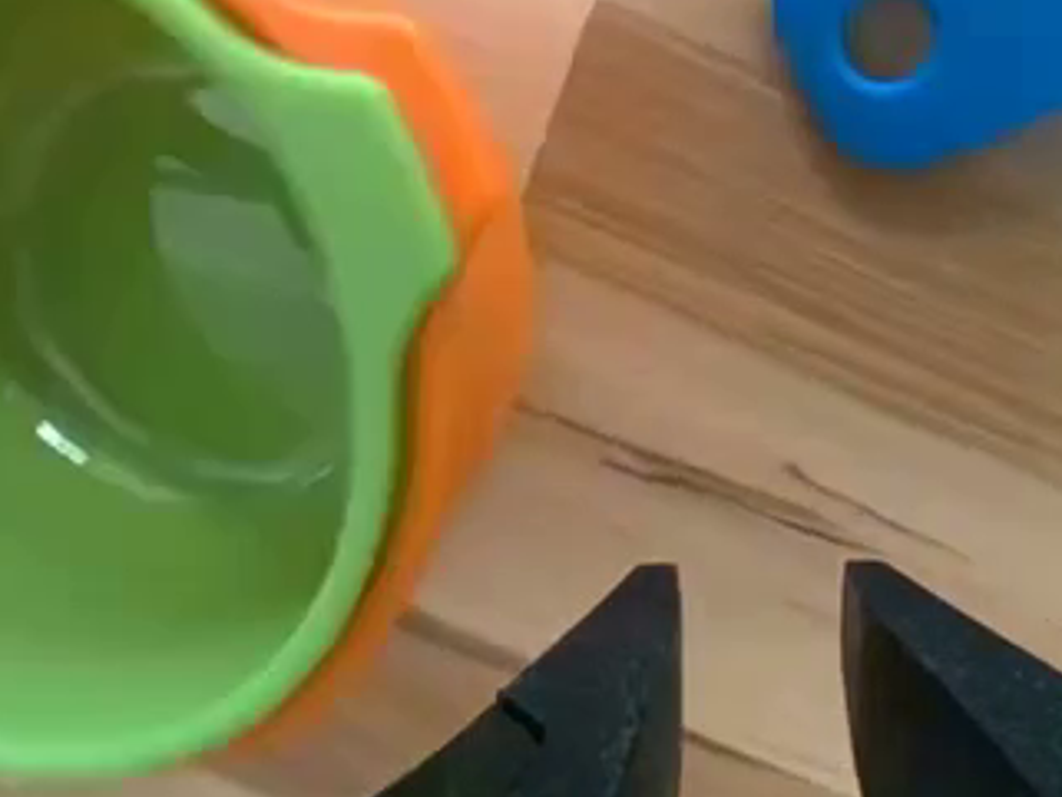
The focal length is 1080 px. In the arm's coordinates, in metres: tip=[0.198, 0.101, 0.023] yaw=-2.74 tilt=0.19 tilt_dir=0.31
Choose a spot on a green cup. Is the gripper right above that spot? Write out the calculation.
Green cup: pixel (24, 243)
Going straight down, the gripper lands at: (802, 464)
Offset right in the picture ≈ -0.097 m
Offset up in the picture ≈ 0.030 m
Picture right, in the arm's axes = (cos(yaw), sin(yaw)) = (cos(-2.74), sin(-2.74)) = (-0.920, -0.391)
Picture up, in the arm's axes = (-sin(yaw), cos(yaw)) = (0.391, -0.920)
Move = offset right · picture right + offset up · picture up = -0.097 · (-0.920, -0.391) + 0.030 · (0.391, -0.920) = (0.101, 0.010) m
Goal = tip + move = (0.198, 0.101) + (0.101, 0.010) = (0.299, 0.111) m
Length of the move = √(0.101² + 0.010²) = 0.101 m
Lined up (within 0.02 m)? 0.101 ≥ 0.02, so no
